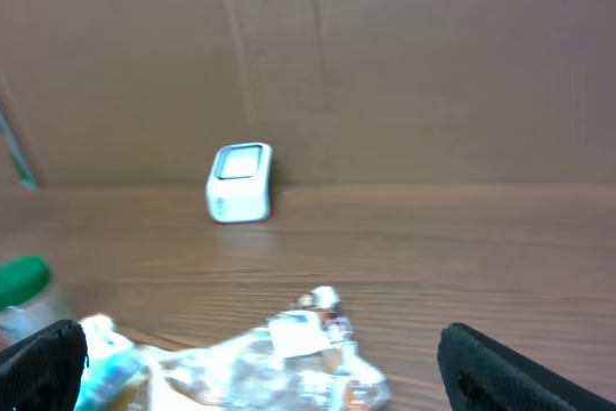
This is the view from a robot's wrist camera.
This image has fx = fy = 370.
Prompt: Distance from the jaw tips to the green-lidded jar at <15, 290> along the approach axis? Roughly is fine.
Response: About 0.21 metres, forward only.

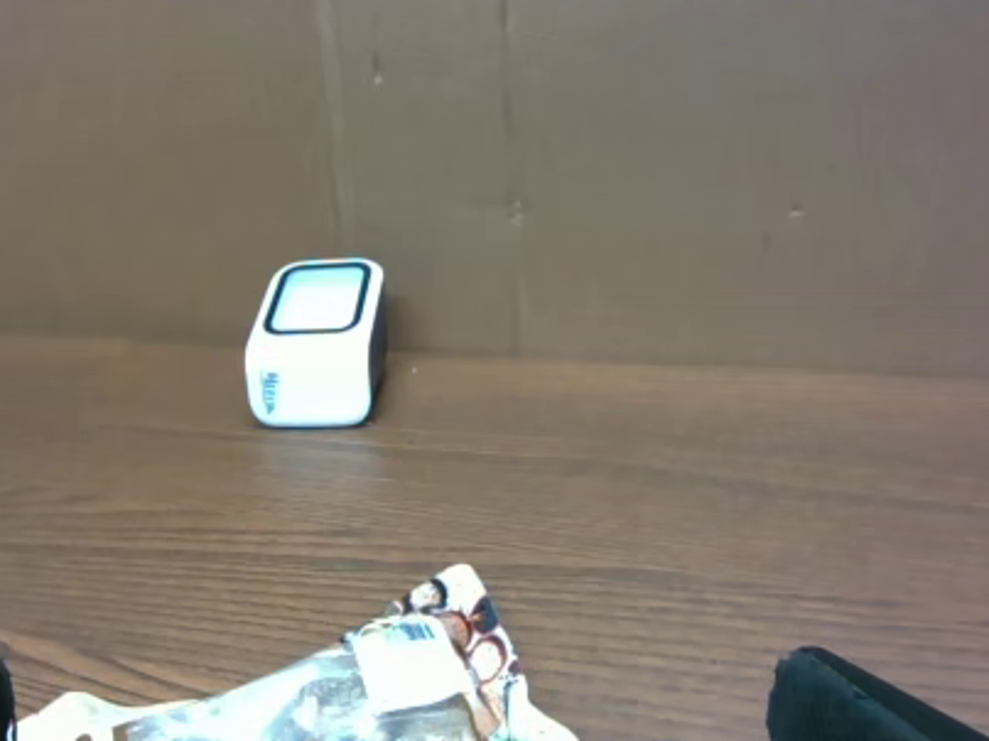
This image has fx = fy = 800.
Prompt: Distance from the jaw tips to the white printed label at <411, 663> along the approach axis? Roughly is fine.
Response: About 0.17 metres, forward only.

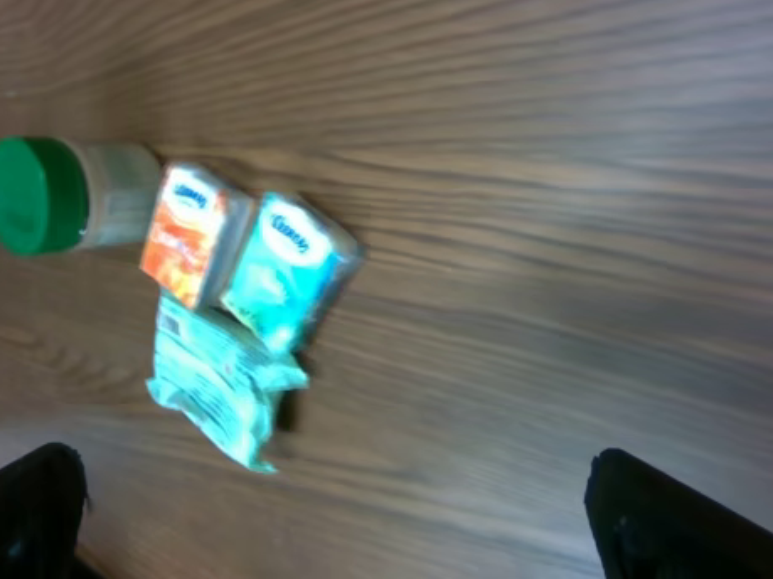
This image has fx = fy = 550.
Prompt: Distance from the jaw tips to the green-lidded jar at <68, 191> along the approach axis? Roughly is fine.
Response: About 0.21 metres, forward only.

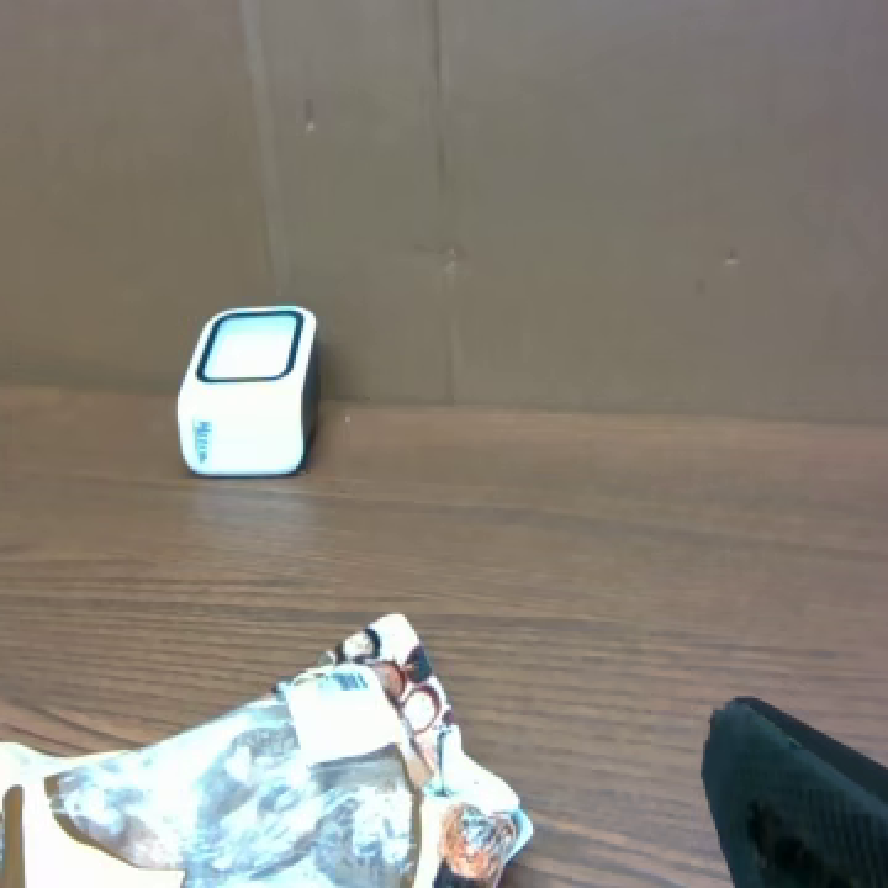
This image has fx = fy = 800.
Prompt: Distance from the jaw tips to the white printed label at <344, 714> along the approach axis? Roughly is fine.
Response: About 0.17 metres, forward only.

